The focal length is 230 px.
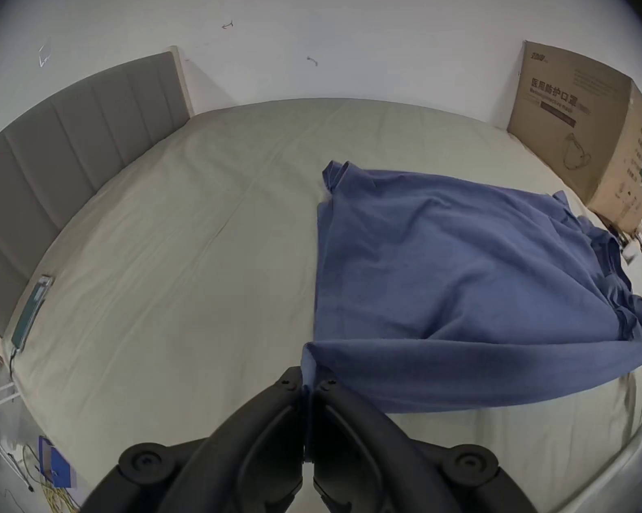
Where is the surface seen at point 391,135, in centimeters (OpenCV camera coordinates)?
(17.1, -29.5, 49.7)

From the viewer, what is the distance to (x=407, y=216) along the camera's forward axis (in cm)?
27.3

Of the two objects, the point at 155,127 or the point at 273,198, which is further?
the point at 155,127

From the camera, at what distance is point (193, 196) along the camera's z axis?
0.339 meters

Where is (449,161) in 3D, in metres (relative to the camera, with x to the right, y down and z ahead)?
(0.270, -0.202, 0.413)

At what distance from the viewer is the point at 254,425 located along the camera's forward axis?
0.057 metres

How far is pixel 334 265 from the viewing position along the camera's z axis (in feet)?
0.757

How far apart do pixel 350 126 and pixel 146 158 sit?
1.980 ft

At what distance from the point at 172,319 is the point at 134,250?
0.159 metres

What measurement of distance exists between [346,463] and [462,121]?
1030 mm

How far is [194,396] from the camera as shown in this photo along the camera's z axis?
0.483ft

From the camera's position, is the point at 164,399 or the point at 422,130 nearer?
the point at 164,399

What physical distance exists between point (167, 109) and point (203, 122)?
0.693 ft

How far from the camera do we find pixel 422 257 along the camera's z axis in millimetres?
233

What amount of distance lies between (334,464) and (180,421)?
147 millimetres

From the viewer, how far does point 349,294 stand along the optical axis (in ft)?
0.687

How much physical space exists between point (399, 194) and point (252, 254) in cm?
21.5

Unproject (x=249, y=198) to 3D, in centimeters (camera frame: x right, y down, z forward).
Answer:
(-10.3, -8.5, 32.1)

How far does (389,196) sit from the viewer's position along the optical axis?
1.001 ft

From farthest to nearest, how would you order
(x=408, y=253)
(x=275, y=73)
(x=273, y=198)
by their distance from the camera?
1. (x=275, y=73)
2. (x=273, y=198)
3. (x=408, y=253)

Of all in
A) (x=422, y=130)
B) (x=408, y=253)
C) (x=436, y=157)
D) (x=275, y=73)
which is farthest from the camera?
(x=275, y=73)

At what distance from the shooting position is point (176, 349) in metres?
0.174

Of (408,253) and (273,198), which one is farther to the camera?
(273,198)
